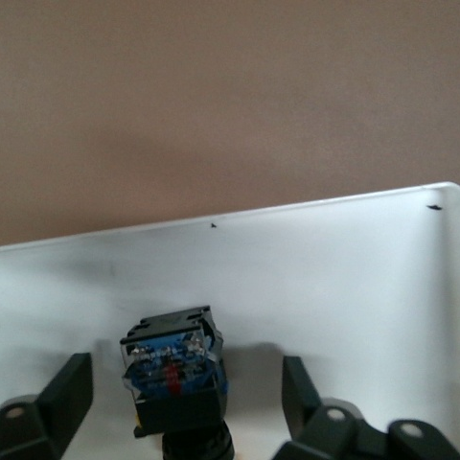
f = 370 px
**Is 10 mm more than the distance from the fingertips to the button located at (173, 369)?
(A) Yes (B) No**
B

